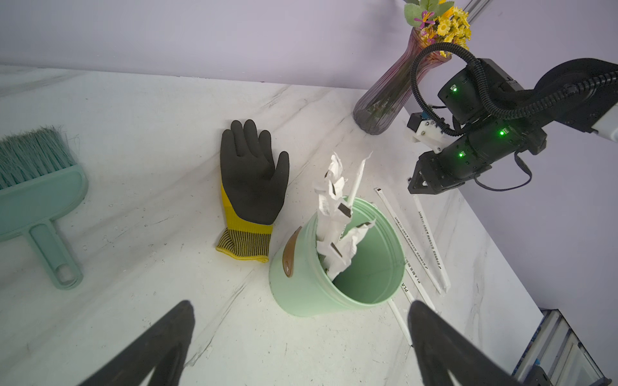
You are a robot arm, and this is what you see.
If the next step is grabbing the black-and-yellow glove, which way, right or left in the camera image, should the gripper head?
left
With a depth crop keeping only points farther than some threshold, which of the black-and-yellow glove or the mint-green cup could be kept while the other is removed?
the black-and-yellow glove
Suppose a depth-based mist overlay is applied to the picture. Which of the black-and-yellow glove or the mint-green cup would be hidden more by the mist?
the black-and-yellow glove
